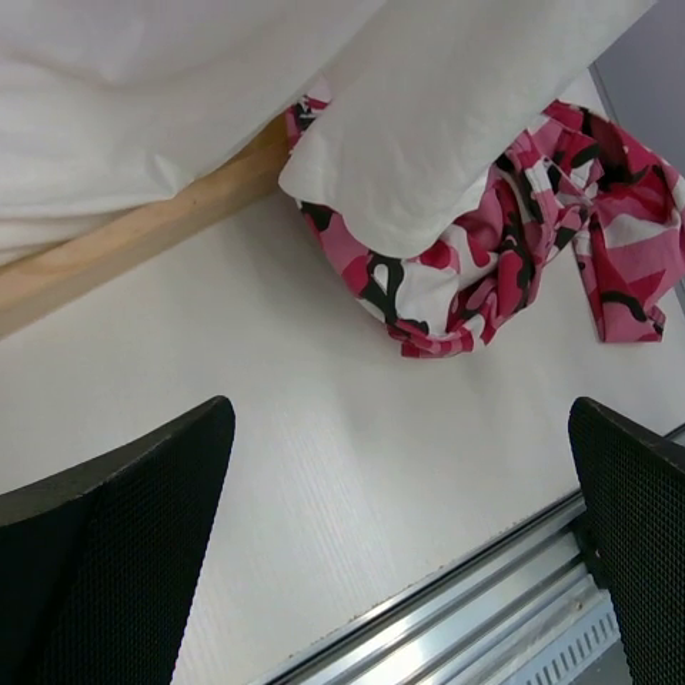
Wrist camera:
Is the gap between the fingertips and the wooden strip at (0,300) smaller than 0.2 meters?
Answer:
nope
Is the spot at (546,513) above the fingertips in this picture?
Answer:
nope
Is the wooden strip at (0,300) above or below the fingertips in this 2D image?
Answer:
above
